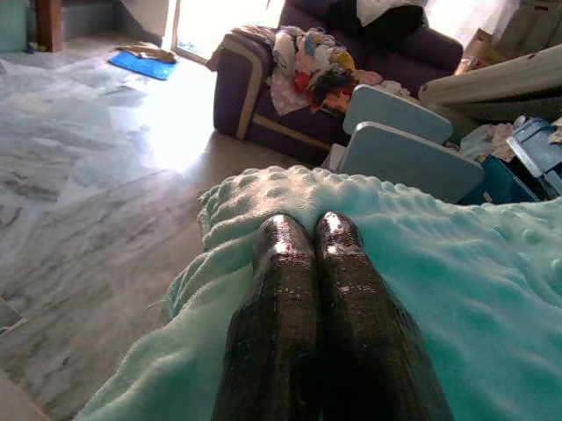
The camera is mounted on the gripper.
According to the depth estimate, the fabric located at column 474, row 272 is 120 millimeters from the camera.
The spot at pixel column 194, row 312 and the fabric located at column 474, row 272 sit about 92 millimeters from each other.
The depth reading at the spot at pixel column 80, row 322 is 907 millimeters.
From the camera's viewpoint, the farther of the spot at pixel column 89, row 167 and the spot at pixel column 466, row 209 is the spot at pixel column 89, row 167.
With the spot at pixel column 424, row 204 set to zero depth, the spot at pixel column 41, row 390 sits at 612 millimeters.
